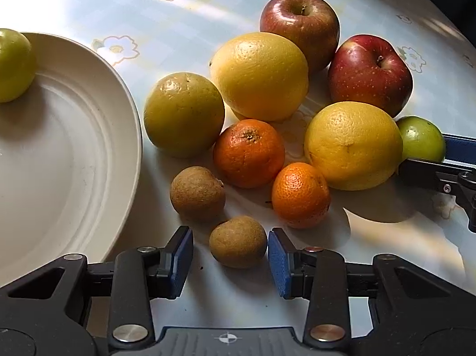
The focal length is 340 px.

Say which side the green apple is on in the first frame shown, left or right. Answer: Left.
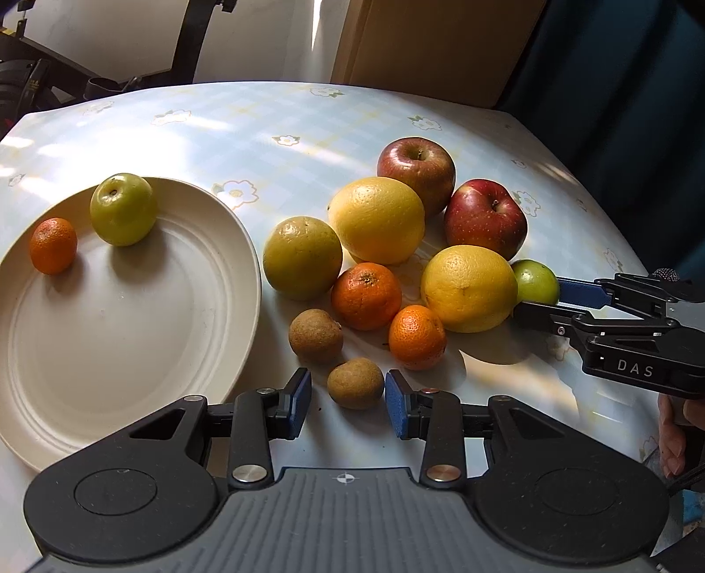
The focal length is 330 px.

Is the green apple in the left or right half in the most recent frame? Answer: Left.
